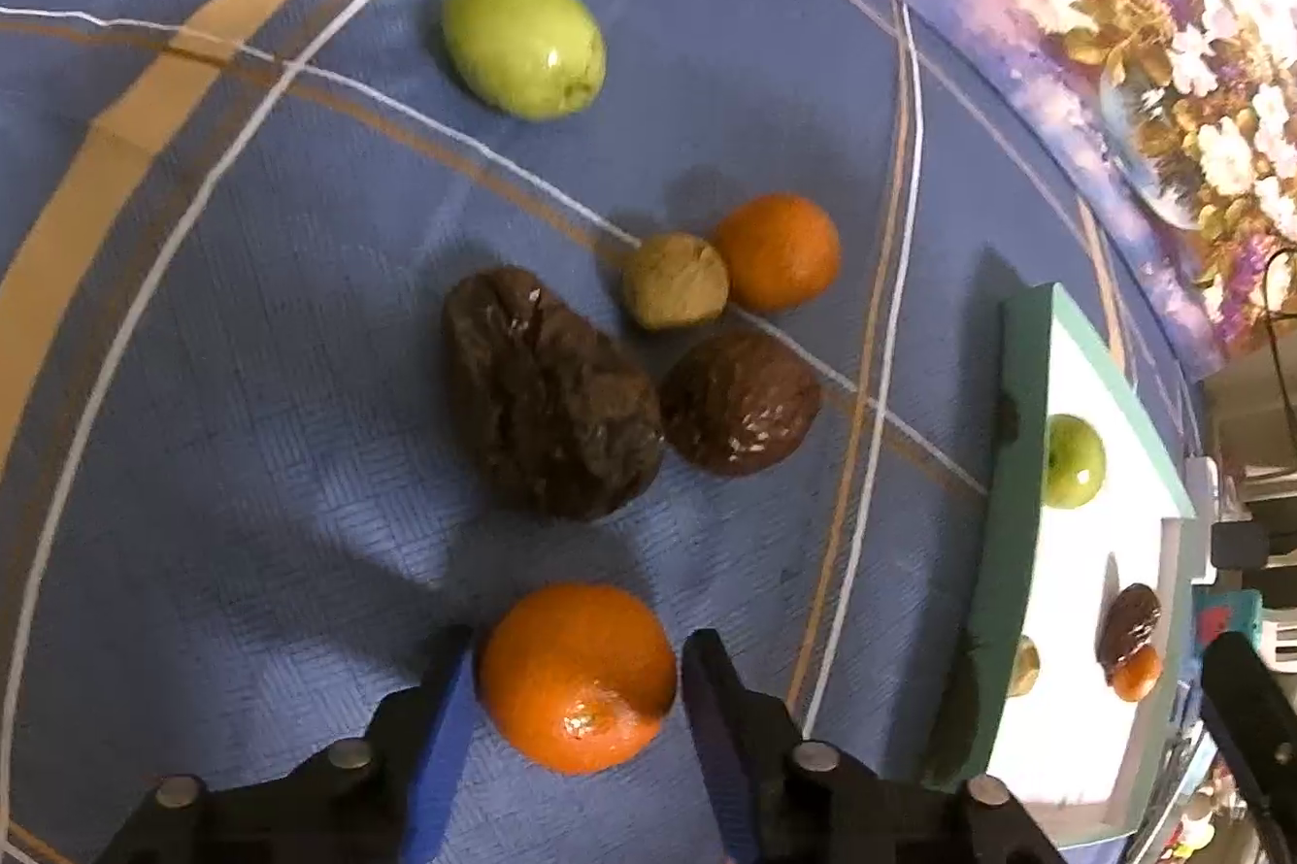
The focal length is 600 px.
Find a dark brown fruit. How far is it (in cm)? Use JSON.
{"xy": [553, 408], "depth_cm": 10.8}
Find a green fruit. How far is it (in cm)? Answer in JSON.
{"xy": [520, 40], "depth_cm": 11.2}
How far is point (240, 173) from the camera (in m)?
0.113
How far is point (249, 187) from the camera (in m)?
0.114
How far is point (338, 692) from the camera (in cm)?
11.3
